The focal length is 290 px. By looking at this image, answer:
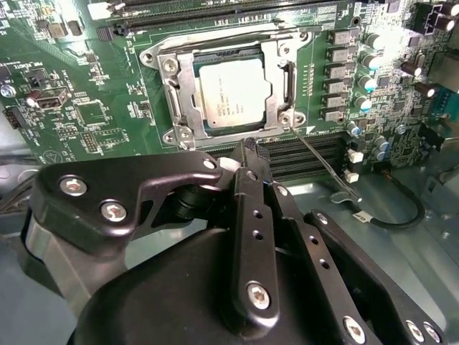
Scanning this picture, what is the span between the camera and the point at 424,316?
0.085 m

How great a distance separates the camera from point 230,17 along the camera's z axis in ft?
0.519

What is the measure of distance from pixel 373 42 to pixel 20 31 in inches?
7.91

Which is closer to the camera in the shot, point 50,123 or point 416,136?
point 50,123

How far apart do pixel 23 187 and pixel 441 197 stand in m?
0.313

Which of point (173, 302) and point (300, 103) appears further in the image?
point (300, 103)

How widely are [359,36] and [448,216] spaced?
0.442 feet

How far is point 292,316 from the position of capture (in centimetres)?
7.1

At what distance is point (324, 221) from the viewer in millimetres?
116

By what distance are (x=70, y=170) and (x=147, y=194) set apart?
23mm

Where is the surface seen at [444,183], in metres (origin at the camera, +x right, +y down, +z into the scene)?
(0.150, 0.009, 0.194)

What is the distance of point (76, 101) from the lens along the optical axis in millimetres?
179

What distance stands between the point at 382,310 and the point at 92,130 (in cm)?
18.8

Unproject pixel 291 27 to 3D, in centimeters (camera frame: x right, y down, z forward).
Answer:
(3.7, -8.4, 16.6)

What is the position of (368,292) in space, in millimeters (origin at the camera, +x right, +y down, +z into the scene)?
(47, 41, 94)

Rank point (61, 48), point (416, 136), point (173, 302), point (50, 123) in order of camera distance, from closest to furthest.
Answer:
point (173, 302) < point (61, 48) < point (50, 123) < point (416, 136)

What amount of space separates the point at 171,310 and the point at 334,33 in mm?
171

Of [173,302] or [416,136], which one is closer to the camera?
[173,302]

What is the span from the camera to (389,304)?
85mm

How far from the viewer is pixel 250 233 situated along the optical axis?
0.273 ft

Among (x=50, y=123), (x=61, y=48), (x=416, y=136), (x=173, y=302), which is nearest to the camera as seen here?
(x=173, y=302)

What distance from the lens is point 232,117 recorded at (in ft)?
0.619

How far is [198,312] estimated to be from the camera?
0.063 meters
